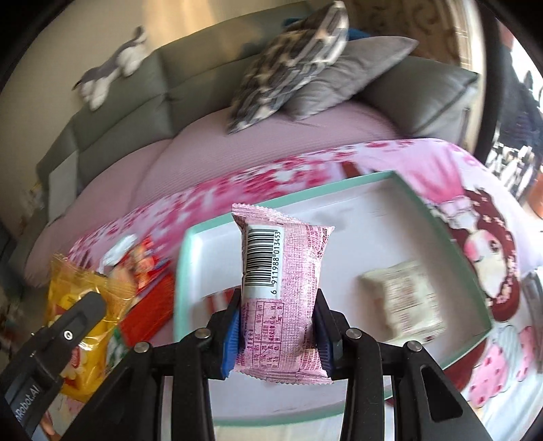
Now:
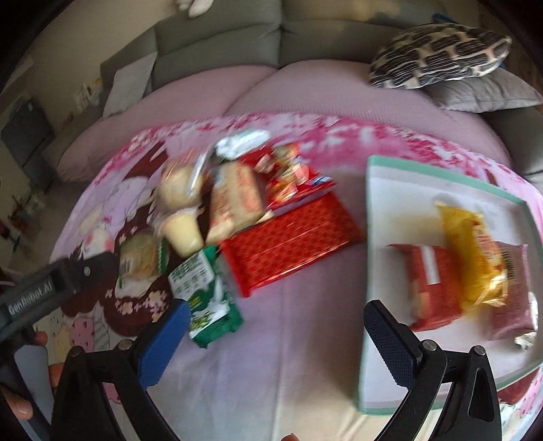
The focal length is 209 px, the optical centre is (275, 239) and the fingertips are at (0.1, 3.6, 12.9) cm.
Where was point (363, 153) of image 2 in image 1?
[202, 219]
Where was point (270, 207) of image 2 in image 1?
[137, 293]
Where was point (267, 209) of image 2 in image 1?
[136, 295]
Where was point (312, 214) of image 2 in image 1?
[157, 293]
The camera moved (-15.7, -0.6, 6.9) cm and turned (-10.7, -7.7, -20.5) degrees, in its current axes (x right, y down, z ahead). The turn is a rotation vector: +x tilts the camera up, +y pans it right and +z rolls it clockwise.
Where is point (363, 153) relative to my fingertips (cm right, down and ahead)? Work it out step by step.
Same point in image 1: (202, 219)
Lens distortion: too large to triangulate
Depth by eye ≈ 23.5 cm
Right of the camera ≈ 11.3 cm
Down from the camera ≈ -11.0 cm
From the fingertips = (right, down, depth) - fingertips = (11.3, -11.0, 23.5) - (0.1, 3.6, 12.9) = (11.2, -14.6, 10.6) cm
Would closing now pinch that exact spot? no
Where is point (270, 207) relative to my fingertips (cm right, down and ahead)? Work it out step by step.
Same point in image 1: (137, 293)
Lens distortion: too large to triangulate
Depth by eye ≈ 19.3 cm
Right of the camera = (x - centre x) × depth / focal length = (270 - 275) × 19.3 / 209 = -0.5 cm
Down from the camera = (y - centre y) × depth / focal length = (207 - 239) × 19.3 / 209 = -3.0 cm
From the fingertips = (right, down, depth) - fingertips = (-0.5, -3.0, 19.3) - (0.1, 3.6, 12.9) = (-0.6, -6.6, 6.4) cm
Would closing now pinch that exact spot? no
